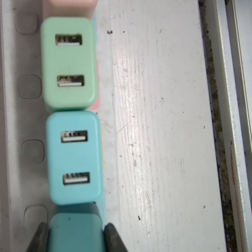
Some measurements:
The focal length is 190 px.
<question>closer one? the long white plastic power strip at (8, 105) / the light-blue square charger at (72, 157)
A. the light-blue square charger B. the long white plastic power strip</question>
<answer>A.</answer>
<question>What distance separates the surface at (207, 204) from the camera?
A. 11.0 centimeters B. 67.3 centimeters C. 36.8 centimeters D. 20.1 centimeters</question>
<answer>D.</answer>
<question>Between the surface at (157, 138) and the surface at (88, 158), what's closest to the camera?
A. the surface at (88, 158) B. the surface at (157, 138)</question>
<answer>A.</answer>
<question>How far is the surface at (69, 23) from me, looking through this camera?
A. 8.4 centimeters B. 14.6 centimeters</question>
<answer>A.</answer>
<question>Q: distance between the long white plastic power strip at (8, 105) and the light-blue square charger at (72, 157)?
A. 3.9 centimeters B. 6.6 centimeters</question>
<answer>B.</answer>
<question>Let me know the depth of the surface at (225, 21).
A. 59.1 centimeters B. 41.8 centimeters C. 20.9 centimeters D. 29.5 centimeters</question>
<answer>C.</answer>
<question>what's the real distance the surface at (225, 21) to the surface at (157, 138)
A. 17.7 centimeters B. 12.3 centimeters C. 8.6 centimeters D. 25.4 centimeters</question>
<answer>B.</answer>
